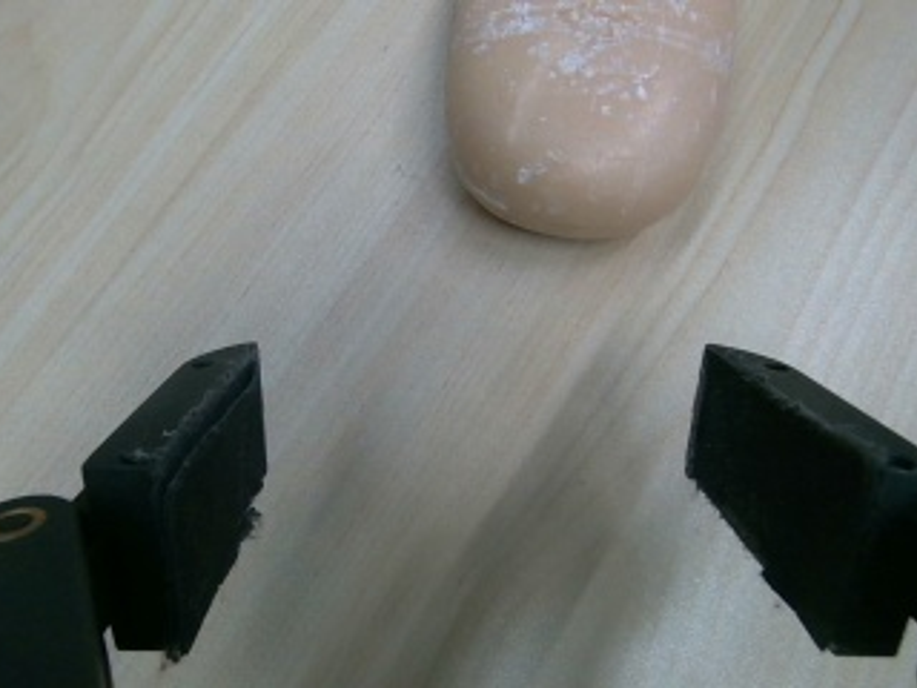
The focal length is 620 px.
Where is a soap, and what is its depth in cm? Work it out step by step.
Position in the image: (591, 110)
Edge pixels: (448, 120), (720, 120)
Size in pixels = 720 - 448 = 272 px
Physical size ≈ 5.3 cm
Depth = focal length × physical size / size in pixels = 620 × 5.3 / 272 = 12.1 cm
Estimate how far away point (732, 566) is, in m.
0.121
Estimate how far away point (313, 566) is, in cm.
12.4
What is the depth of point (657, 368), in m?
0.131
